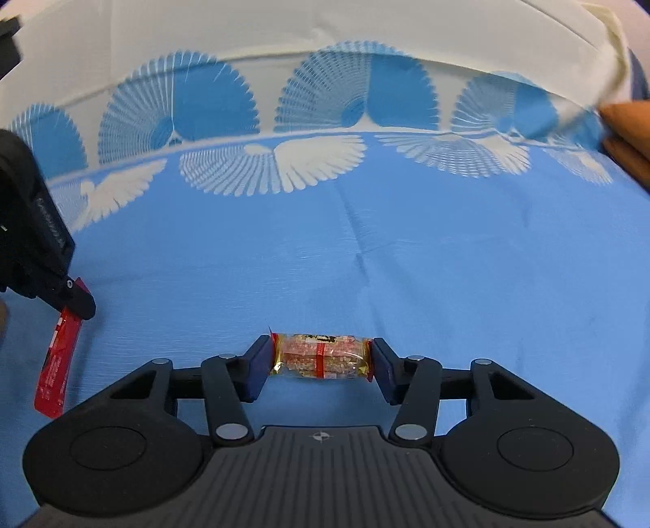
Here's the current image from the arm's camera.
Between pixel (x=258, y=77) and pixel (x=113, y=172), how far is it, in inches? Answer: 11.0 in
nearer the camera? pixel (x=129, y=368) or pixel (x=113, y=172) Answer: Pixel (x=129, y=368)
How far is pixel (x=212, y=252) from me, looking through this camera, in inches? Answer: 10.2 in
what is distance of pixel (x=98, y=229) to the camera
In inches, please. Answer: 11.8 in
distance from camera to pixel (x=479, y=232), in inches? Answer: 10.6 in
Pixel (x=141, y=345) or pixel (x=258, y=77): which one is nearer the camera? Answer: Pixel (x=141, y=345)
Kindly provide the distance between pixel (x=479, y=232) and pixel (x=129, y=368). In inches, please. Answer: 12.7 in
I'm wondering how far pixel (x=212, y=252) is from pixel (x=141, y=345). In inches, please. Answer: 4.1 in
